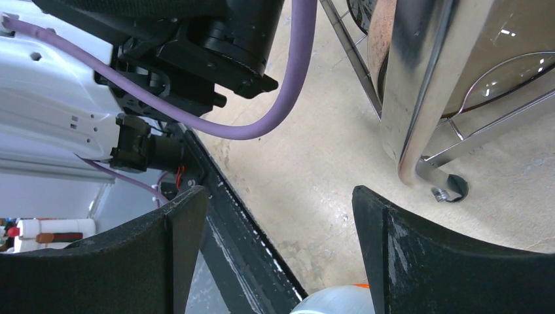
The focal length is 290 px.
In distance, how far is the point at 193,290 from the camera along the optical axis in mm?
454

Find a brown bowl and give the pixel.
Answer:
[497,52]

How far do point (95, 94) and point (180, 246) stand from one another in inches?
6.75

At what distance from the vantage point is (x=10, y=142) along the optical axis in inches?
24.15

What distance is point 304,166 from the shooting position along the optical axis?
1.146 feet

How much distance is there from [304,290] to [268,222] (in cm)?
9.5

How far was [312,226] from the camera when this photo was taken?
328 mm

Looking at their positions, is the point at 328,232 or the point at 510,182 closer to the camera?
the point at 510,182

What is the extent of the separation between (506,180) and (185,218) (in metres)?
0.232

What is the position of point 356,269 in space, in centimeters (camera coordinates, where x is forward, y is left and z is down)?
(28.4, -7.3, 10.8)

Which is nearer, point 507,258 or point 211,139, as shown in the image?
point 507,258

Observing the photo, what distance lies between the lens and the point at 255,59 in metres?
0.169

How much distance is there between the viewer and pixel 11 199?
2.246 feet

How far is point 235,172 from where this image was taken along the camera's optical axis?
1.433 ft

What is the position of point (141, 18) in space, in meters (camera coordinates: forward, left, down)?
(0.138, 0.069, -0.070)

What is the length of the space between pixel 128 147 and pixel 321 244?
1.066 feet

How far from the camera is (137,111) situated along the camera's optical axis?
23.3 centimetres

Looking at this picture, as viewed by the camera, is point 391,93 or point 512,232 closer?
point 391,93
